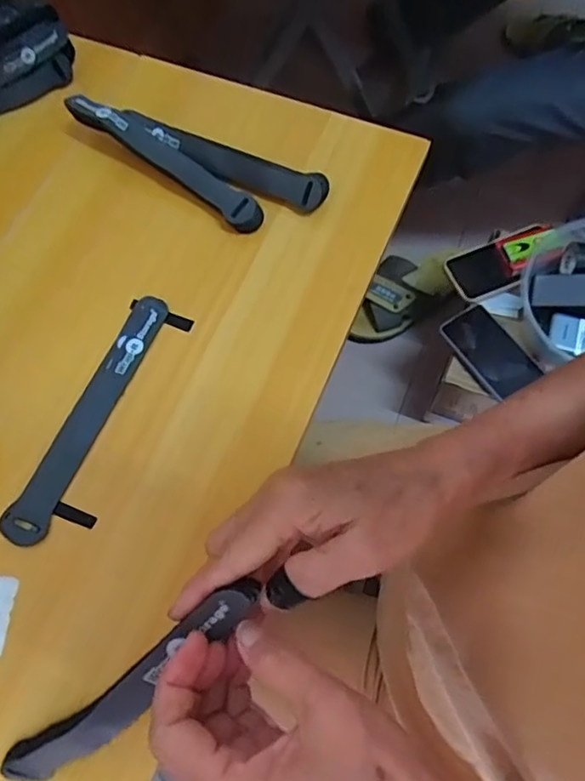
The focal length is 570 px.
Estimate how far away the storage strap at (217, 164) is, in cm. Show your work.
Endpoints: (125, 113), (328, 182)
Actual span ≈ 18.3 cm
Span in pixels = √((328 - 125)² + (182 - 113)²) = 214 px
Distance = focal length · actual span / span in pixels = 570 · 18.3 / 214 = 48.7 cm
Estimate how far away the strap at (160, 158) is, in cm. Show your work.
Endpoints: (74, 96), (260, 226)
Actual span ≈ 18.9 cm
Span in pixels = √((260 - 74)² + (226 - 96)²) = 227 px
Distance = focal length · actual span / span in pixels = 570 · 18.9 / 227 = 47.5 cm
